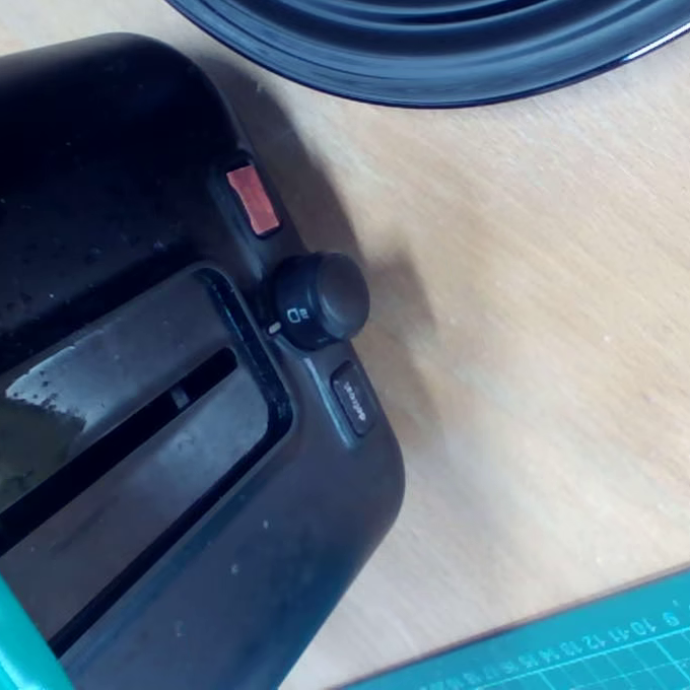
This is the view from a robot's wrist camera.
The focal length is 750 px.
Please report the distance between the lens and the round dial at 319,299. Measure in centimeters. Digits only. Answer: 32.3
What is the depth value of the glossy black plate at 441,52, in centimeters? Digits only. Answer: 31.9
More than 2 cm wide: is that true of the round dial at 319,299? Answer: yes
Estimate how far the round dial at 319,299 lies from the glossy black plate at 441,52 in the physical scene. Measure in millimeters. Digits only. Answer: 117
